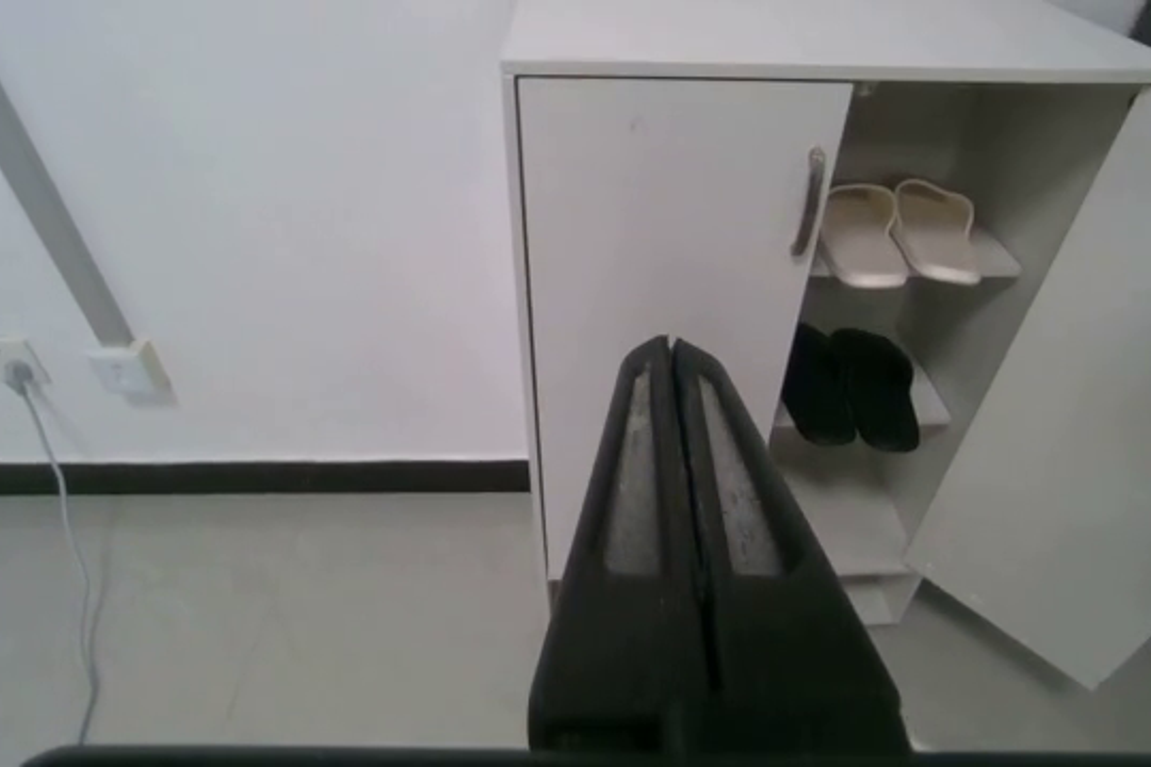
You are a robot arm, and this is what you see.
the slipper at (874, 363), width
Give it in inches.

Approximately 3.2 in

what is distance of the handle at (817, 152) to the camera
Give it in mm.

Approximately 499 mm

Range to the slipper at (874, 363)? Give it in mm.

Approximately 826 mm

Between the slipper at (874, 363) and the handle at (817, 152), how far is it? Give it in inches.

Approximately 15.4 in

